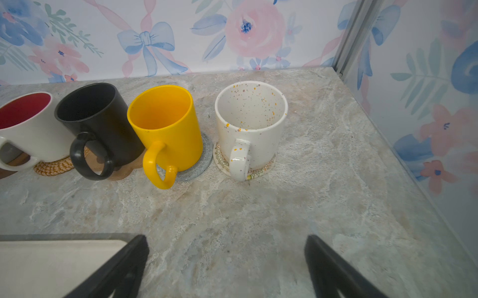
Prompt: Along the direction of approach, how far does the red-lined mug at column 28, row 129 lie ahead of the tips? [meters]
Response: about 0.169 m

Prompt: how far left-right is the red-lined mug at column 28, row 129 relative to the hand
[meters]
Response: left by 0.283 m

